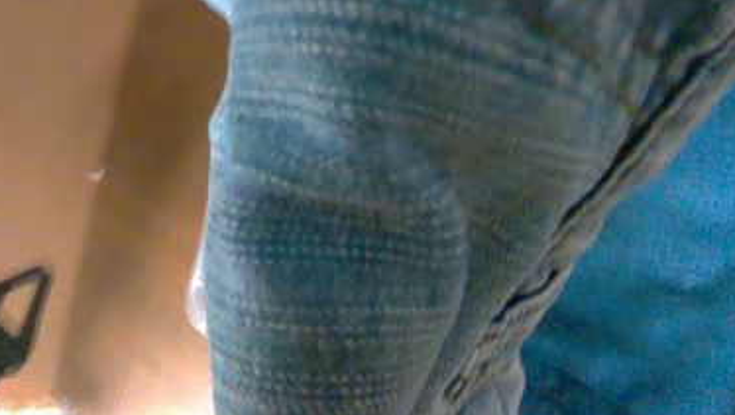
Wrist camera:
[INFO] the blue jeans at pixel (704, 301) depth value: 0.30 metres
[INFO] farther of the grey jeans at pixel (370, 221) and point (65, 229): point (65, 229)
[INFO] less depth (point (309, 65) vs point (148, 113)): point (309, 65)
